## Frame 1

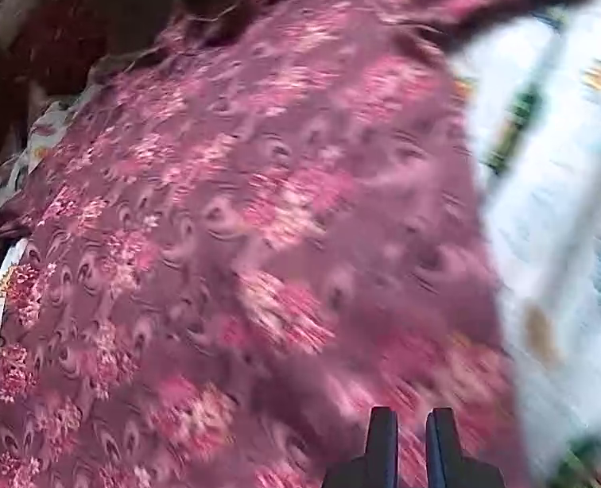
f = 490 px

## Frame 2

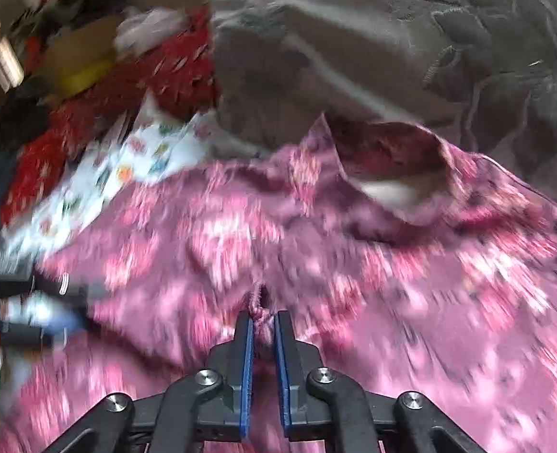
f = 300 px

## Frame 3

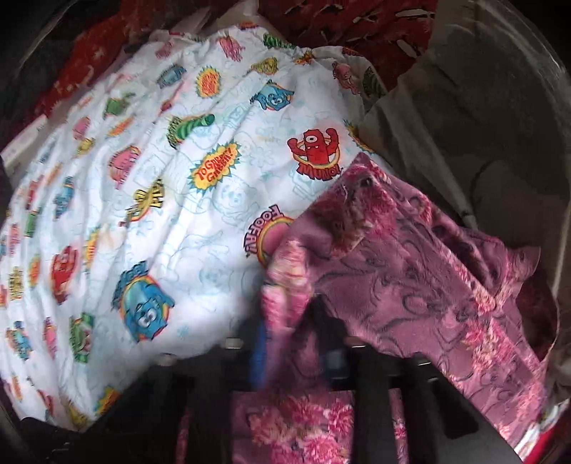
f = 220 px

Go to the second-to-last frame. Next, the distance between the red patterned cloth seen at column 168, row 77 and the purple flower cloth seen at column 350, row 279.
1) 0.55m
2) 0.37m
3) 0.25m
1
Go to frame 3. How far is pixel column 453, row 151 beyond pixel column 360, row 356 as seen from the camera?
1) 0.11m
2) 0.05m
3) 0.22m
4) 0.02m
2
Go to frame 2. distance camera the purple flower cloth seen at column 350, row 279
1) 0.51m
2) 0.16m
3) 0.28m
2
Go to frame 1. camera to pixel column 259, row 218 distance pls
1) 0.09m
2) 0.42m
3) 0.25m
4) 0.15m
3
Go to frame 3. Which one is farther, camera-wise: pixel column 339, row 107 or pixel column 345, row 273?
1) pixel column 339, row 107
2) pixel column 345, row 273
1
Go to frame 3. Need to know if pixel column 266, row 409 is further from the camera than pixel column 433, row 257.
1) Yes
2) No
2
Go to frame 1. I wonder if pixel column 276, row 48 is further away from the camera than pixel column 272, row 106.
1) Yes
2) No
1
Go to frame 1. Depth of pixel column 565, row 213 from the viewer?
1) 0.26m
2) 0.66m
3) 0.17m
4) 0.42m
3
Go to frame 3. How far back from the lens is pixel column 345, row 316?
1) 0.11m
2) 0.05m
1
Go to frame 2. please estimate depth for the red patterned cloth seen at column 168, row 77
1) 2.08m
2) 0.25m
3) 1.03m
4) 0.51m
4
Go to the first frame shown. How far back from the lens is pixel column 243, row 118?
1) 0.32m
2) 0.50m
1
